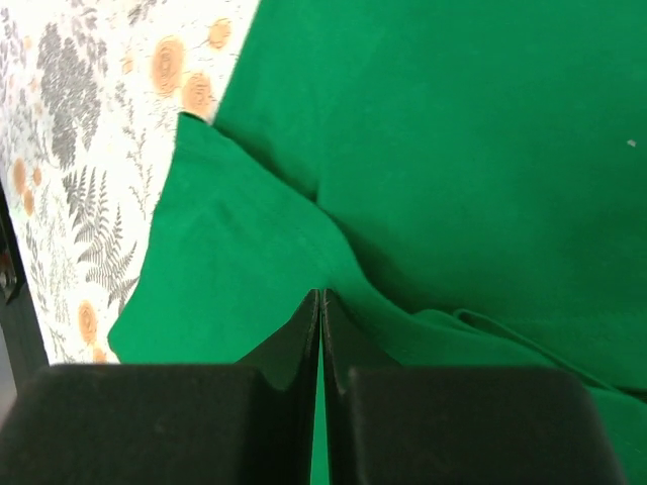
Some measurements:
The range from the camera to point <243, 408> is 33 mm.
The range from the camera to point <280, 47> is 193 mm.
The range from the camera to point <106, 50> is 311 mm.
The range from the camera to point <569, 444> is 30 mm.
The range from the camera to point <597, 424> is 31 mm.
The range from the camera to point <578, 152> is 119 mm.
